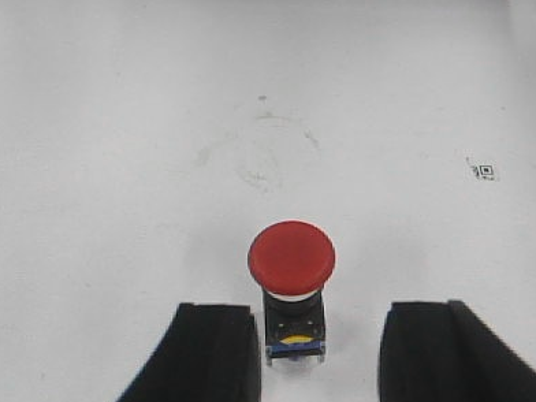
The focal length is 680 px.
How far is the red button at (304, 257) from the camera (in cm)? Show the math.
Real span ≈ 3.7 cm
Edges: (249, 257), (334, 257)
Apparent span = 334 - 249 = 85 px
Depth = focal length * real span / apparent span = 680 * 3.7 / 85 = 29.6 cm
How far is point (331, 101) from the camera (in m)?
0.469
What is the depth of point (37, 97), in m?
0.463
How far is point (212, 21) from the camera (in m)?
0.525
